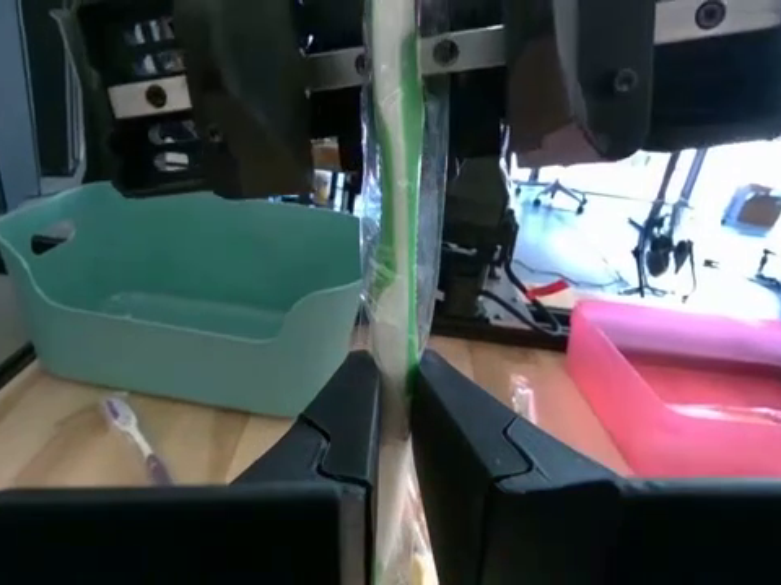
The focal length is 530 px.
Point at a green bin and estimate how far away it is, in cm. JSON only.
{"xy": [191, 298], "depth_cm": 53.4}
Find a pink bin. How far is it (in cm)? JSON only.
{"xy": [661, 364], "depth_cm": 53.7}
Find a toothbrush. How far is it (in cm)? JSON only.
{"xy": [119, 413], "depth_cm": 37.1}
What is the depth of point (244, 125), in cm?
12.7
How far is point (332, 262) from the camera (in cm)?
50.3
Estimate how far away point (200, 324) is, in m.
0.509
